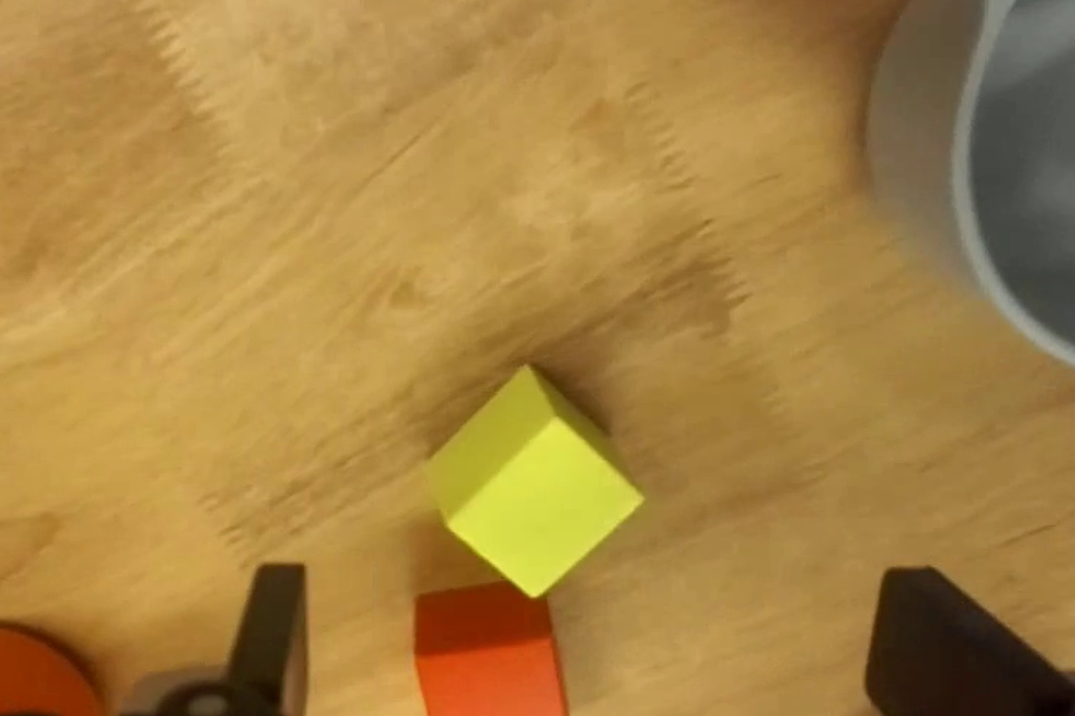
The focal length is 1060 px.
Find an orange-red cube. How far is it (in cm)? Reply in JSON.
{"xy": [495, 693], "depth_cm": 24.5}
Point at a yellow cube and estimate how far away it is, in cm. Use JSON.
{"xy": [543, 504], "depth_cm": 22.2}
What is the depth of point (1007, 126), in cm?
21.6
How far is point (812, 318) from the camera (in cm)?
23.7
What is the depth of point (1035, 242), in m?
0.223
